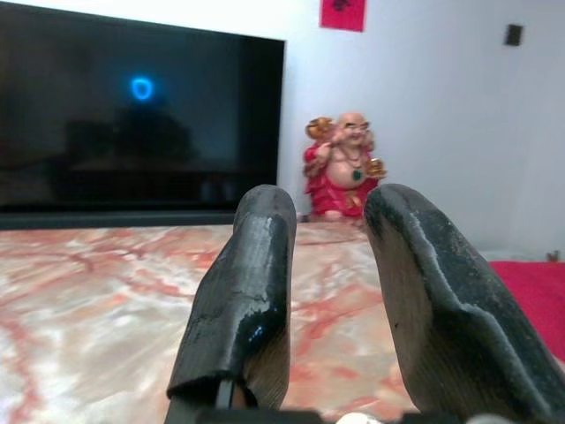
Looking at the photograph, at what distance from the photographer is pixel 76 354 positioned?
1.255ft

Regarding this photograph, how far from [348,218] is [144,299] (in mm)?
956

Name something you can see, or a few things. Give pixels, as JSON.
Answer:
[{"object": "black TV", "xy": [132, 124]}]

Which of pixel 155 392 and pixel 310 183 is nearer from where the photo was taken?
pixel 155 392

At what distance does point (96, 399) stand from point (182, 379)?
0.342 m

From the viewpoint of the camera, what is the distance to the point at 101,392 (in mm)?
336

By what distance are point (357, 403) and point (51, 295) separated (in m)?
0.434

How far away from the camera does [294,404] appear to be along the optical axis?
1.104 ft

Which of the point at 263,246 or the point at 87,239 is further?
the point at 87,239

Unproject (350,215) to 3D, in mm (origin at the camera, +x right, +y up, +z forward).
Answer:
(250, -28, 1343)

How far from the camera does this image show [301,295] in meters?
0.542

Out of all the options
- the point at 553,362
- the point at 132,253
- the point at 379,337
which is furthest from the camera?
the point at 132,253

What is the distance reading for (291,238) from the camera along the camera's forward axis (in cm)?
8.0

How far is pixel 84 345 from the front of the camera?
15.65 inches

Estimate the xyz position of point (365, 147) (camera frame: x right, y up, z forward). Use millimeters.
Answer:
(316, 240, 1380)

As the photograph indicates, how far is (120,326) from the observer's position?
438mm

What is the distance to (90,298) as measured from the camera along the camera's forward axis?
0.494m

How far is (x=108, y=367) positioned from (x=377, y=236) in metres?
0.382
